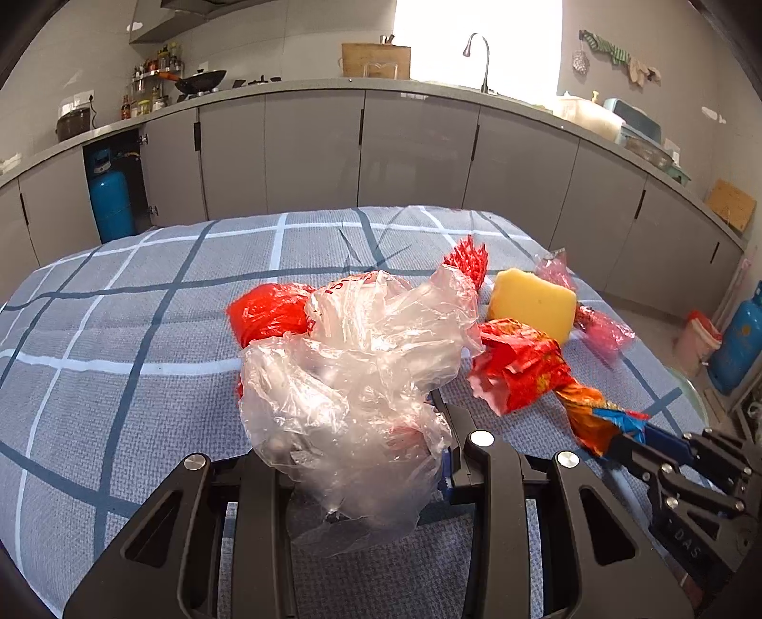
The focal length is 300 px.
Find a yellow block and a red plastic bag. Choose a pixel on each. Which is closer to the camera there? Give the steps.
Yellow block: at (522, 297), depth ≈ 19.5 cm
Red plastic bag: at (469, 258), depth ≈ 25.3 cm
Depths: 19.5 < 25.3
Closer to the camera: yellow block
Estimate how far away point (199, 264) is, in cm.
26.8
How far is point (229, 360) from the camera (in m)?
0.18
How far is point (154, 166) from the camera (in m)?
1.13
